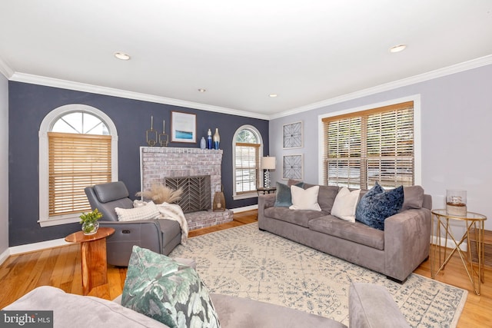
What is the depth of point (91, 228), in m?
2.271
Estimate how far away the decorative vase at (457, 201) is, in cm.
234.4
